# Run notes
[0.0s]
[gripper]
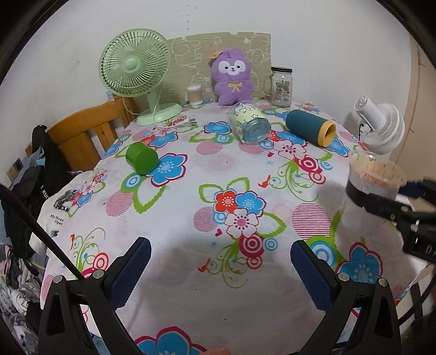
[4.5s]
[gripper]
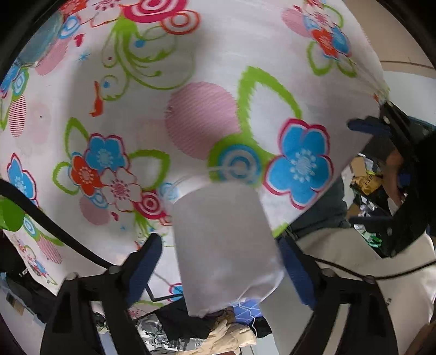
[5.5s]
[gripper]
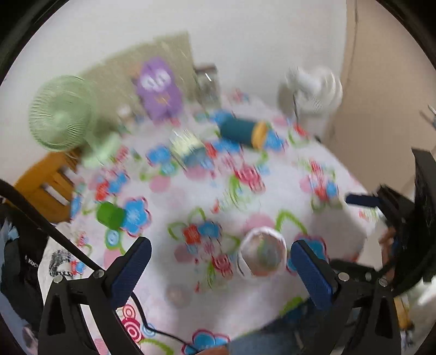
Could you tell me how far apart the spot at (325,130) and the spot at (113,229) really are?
158.8 centimetres
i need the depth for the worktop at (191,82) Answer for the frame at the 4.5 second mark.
Looks like 10.3 centimetres.
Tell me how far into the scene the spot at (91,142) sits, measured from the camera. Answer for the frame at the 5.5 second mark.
Approximately 42.4 centimetres.
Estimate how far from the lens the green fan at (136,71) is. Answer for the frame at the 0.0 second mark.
32.3 centimetres or so.
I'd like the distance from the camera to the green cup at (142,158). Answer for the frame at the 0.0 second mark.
Roughly 26.4 centimetres from the viewpoint.
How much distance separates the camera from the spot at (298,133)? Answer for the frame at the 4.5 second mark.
13.4 centimetres, roughly.
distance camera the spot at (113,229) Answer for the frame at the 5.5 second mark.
Estimated at 28.5 centimetres.
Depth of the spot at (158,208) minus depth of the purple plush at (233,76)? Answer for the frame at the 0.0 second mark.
Roughly -22.9 centimetres.
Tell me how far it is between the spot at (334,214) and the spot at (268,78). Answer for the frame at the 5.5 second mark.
73.1 centimetres
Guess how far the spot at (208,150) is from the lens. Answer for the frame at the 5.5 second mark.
I'd say 40.0 centimetres.
